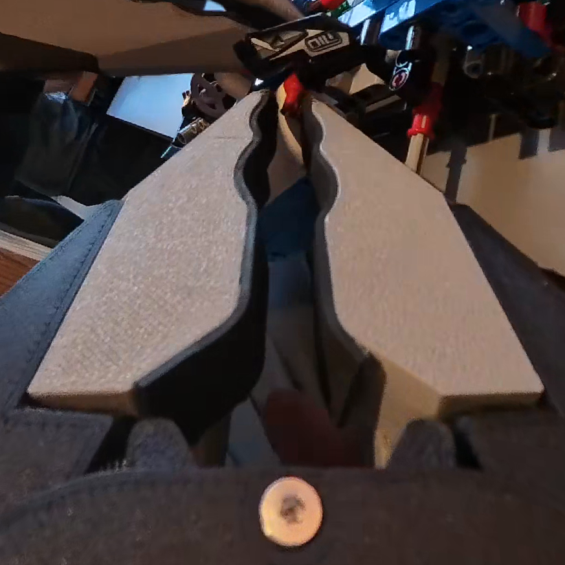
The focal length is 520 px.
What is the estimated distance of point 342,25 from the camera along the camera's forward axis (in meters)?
0.12

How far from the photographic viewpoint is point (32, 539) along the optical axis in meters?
0.06

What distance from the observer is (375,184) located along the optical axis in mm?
98

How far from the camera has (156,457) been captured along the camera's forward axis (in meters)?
0.06

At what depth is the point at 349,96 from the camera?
6.03 inches

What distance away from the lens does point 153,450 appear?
0.212 ft

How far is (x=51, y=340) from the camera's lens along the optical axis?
0.07 m

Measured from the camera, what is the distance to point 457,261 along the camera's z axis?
8.5 centimetres

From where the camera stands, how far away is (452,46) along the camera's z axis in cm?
12.9
